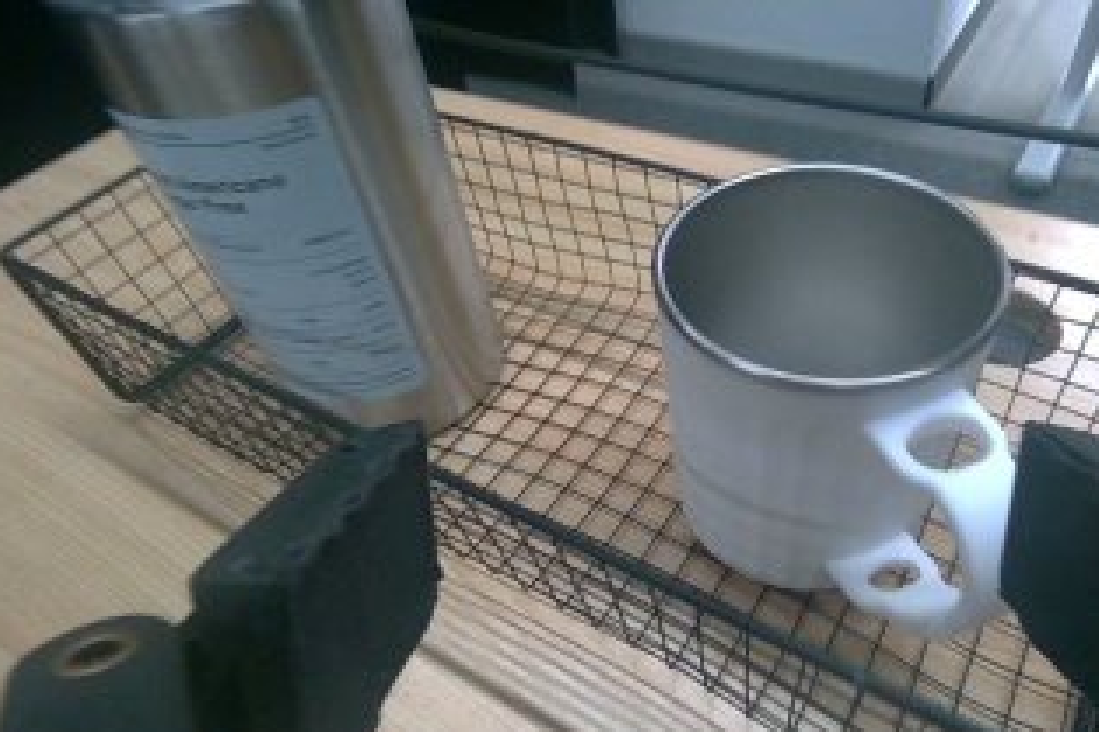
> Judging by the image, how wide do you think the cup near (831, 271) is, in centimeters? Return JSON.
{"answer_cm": 7.3}
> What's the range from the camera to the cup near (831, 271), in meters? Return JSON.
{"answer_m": 0.233}
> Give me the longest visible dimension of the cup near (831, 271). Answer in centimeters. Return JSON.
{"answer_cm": 11.8}
